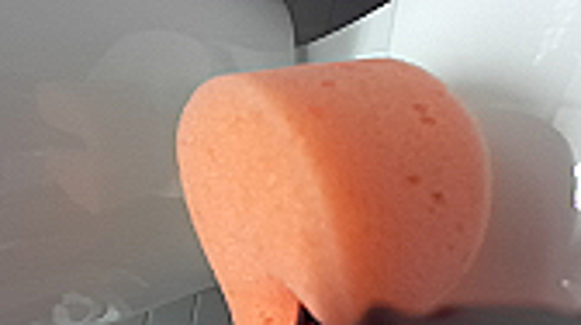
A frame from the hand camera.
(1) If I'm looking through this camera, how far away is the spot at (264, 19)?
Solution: 280 mm
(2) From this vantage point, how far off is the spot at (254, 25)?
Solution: 273 mm
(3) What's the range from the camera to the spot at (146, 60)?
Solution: 219 mm
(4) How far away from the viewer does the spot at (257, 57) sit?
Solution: 277 mm
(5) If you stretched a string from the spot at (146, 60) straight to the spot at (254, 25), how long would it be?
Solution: 104 mm
